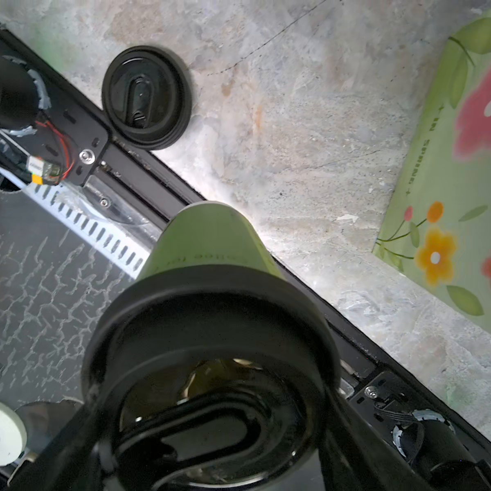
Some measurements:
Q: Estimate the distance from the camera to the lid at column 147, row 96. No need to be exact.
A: 27 cm
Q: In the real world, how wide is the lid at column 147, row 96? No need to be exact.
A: 9 cm
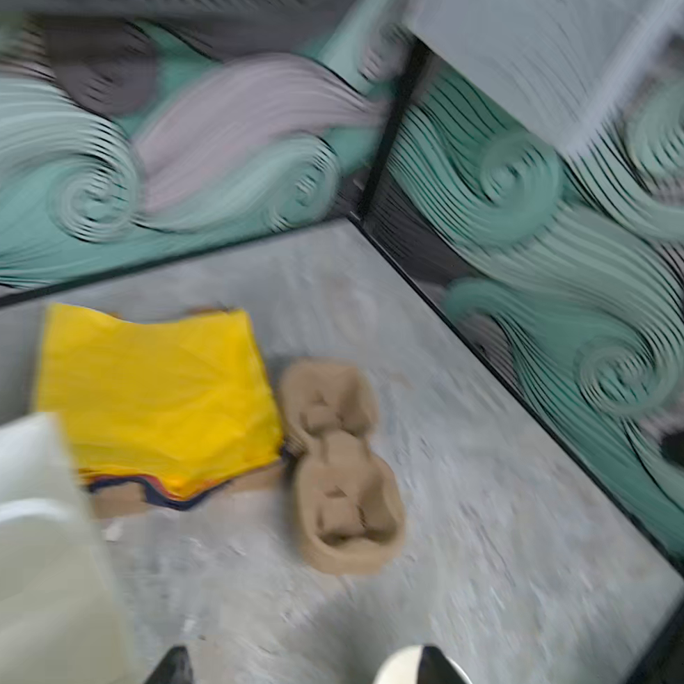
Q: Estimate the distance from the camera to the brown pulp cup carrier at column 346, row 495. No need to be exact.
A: 49 cm
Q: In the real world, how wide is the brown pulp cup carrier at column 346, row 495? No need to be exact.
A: 11 cm
